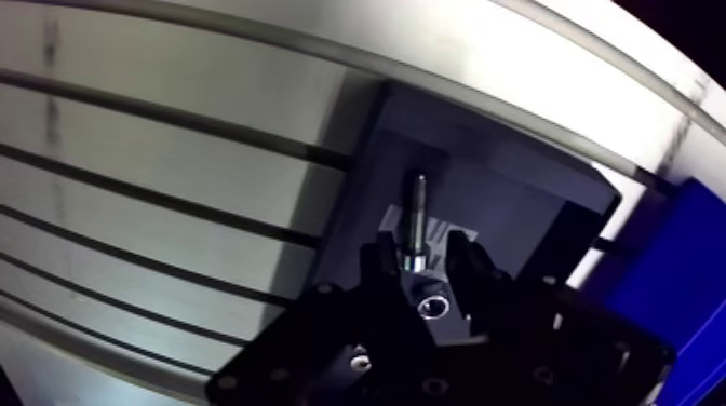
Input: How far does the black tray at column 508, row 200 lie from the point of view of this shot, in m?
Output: 0.198
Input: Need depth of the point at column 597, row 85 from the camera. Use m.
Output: 0.170
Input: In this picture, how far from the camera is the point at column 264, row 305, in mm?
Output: 249
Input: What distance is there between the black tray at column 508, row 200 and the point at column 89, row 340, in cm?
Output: 32.9
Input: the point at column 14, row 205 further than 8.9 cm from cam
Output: Yes.
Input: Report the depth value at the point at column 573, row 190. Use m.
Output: 0.167
